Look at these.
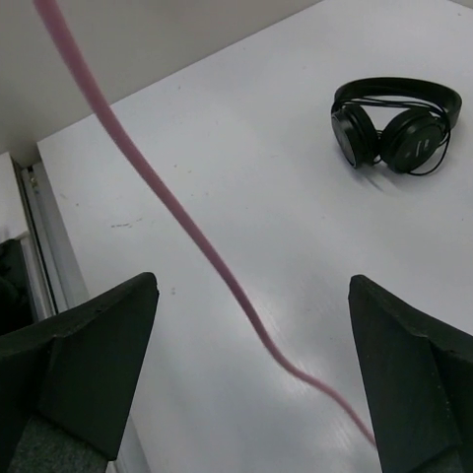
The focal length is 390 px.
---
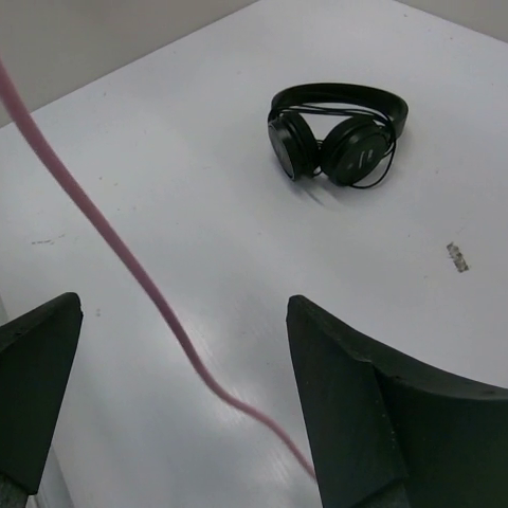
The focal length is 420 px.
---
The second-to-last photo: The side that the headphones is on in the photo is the right.
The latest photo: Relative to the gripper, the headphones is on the right.
